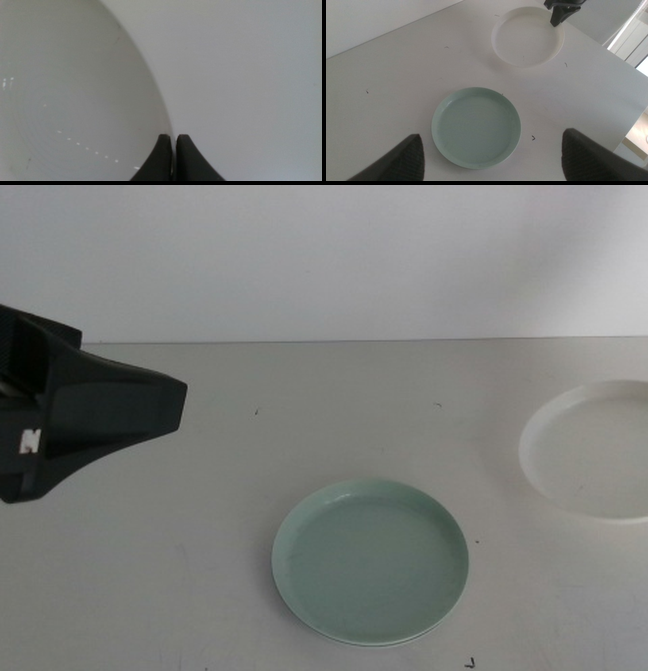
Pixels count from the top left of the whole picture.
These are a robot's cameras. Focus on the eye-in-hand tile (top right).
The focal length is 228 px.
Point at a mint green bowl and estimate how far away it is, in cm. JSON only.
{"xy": [476, 127], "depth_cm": 51.6}
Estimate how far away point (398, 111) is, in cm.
52.7
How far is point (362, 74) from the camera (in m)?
0.58
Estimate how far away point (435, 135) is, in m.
0.48
